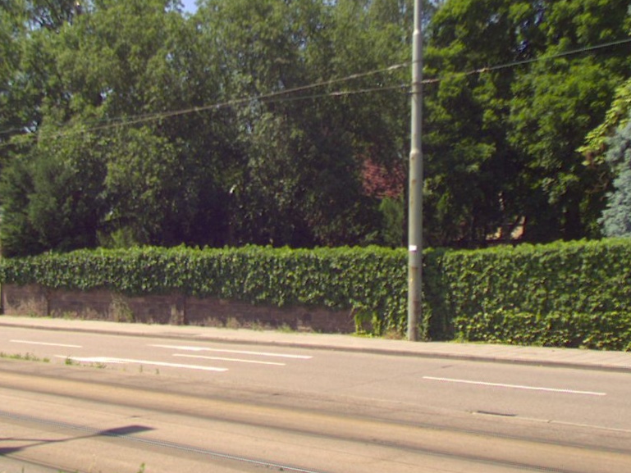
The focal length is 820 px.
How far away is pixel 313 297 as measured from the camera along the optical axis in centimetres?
2302

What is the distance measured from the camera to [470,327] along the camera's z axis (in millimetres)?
20746

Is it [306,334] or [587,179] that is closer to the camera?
[306,334]

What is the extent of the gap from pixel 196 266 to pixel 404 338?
24.5 feet

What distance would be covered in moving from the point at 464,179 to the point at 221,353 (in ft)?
72.6

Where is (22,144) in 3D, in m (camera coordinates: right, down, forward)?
(-12.24, -3.77, 32.92)

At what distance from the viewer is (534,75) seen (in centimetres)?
3906

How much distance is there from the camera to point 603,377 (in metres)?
14.4

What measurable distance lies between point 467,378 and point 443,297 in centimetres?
718

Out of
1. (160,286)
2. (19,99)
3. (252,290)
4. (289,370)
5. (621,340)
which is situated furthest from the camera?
(19,99)

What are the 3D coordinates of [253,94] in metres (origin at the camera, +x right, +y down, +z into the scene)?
(-2.73, -6.00, 35.72)

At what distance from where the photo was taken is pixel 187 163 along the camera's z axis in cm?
2899

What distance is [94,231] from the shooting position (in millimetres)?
31655

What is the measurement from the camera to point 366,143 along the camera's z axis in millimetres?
36312

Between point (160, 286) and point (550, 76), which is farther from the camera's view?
point (550, 76)

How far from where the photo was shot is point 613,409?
11.1 m

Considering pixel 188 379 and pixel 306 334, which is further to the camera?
pixel 306 334

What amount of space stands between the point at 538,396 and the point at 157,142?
19.6 meters

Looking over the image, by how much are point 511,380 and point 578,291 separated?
633 centimetres

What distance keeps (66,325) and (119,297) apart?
9.68 feet

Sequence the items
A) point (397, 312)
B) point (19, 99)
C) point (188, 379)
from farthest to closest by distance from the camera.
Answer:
point (19, 99), point (397, 312), point (188, 379)

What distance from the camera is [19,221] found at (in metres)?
30.0

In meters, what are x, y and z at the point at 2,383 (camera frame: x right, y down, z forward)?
(-4.72, 2.16, 11.79)
